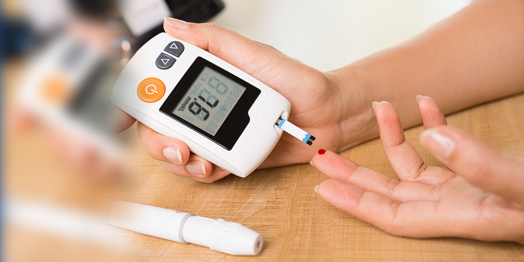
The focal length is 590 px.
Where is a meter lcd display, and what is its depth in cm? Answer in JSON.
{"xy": [212, 102], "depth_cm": 32.6}
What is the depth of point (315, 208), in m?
0.304
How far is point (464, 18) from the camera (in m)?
0.379
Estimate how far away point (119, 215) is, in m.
0.304
